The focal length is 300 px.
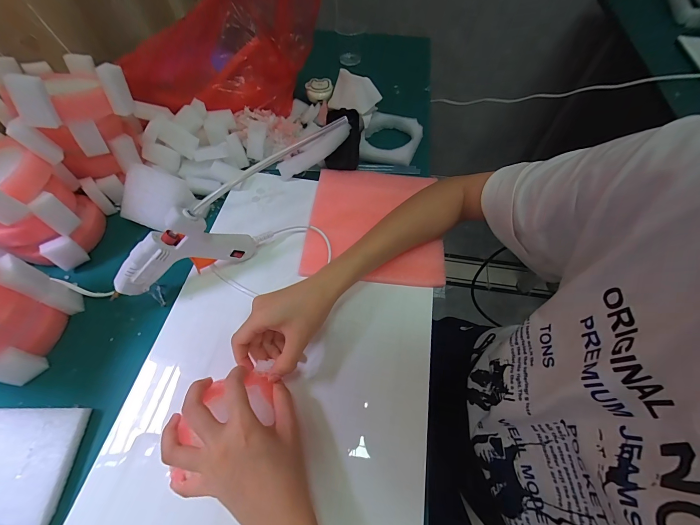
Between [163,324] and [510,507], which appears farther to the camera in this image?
[163,324]

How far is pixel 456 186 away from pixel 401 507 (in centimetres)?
33.9

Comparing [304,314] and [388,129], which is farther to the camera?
[388,129]

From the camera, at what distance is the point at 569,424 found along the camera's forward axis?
261 mm

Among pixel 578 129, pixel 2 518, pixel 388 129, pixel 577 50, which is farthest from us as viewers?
pixel 578 129

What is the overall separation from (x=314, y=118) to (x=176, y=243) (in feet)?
1.04

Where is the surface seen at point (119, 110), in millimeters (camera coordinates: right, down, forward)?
(-270, -178, 352)

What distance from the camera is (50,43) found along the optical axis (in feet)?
1.62

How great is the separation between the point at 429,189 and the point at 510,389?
23.8cm

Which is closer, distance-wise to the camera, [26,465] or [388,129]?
[26,465]

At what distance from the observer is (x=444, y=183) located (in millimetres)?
376

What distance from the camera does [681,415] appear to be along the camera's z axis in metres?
0.19

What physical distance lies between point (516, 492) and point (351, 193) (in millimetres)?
381

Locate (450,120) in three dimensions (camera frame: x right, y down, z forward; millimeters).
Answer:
(359, -505, 1069)

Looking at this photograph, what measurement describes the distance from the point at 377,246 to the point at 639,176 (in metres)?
0.20

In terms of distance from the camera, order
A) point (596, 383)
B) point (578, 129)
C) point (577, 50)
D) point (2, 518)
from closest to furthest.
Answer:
point (596, 383) < point (2, 518) < point (577, 50) < point (578, 129)

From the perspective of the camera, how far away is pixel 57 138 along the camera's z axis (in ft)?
1.16

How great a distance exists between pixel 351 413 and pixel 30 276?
348 mm

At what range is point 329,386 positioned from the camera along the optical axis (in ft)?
1.02

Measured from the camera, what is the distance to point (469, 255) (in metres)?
1.25

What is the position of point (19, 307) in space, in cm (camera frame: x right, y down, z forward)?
(-32.5, 4.4, 29.6)

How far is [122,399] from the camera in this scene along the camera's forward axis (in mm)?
310

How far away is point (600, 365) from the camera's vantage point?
22.3cm
